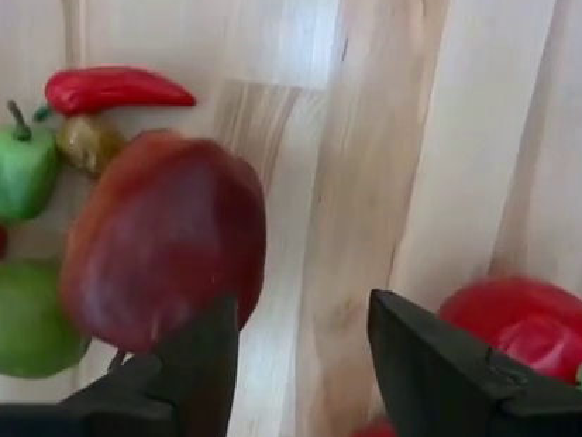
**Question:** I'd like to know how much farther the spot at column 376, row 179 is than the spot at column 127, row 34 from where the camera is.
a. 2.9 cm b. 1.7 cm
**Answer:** a

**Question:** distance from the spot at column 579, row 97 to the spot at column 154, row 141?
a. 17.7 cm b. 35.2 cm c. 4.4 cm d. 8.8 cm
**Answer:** a

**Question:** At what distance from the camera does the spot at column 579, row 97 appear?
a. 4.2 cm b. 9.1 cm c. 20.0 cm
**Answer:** c

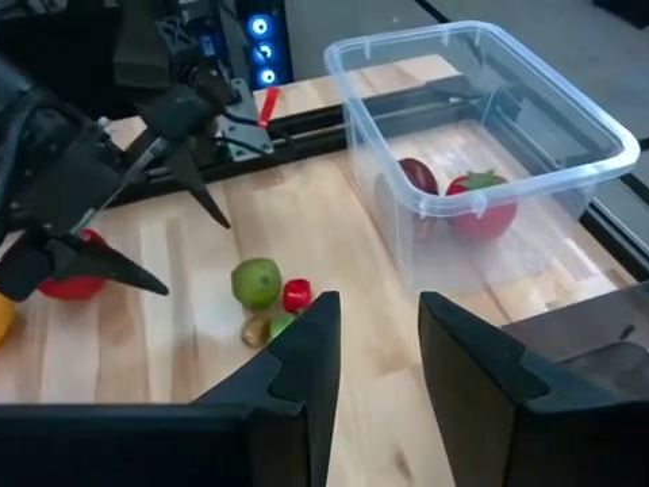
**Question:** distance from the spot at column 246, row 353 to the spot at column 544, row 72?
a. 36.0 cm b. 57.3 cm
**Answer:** a

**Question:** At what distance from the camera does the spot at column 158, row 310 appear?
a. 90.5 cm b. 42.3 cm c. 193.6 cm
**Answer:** b

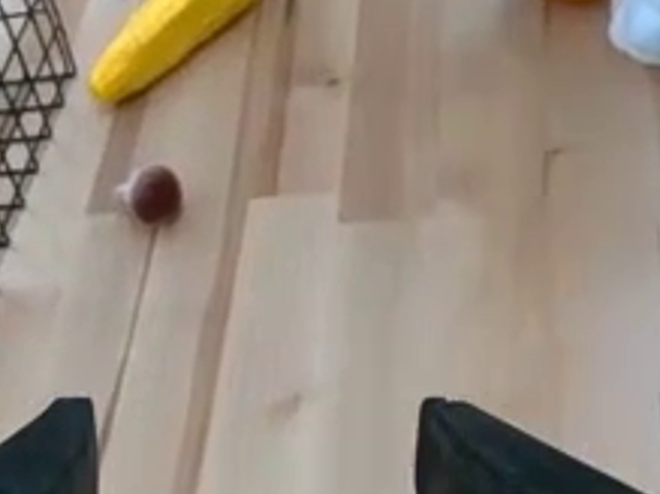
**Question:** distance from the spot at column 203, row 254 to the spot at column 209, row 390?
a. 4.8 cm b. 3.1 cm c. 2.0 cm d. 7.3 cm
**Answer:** d

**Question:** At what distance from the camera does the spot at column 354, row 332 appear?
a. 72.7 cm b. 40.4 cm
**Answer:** b

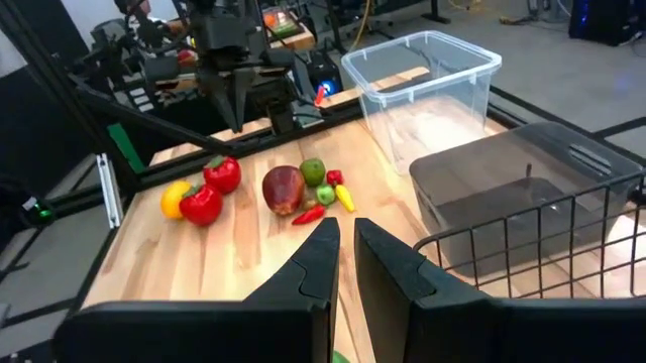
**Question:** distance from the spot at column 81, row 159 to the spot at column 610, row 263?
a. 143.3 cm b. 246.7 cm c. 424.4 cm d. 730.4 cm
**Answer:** c

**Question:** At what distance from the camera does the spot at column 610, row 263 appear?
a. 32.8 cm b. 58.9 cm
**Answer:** a

